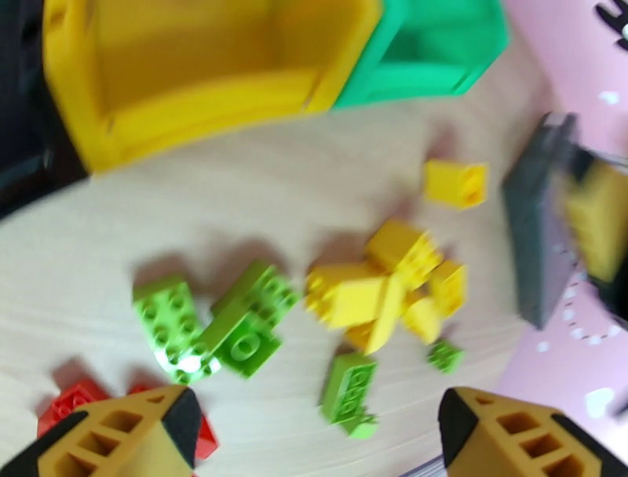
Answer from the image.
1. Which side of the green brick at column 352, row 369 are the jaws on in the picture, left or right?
left
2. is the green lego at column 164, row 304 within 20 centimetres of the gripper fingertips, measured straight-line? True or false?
True
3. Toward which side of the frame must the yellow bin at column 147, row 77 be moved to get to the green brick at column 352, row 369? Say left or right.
right
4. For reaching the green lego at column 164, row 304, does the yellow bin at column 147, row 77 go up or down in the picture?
down
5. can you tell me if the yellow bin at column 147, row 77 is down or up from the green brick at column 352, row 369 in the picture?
up
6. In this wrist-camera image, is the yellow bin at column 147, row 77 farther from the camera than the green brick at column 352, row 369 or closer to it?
closer
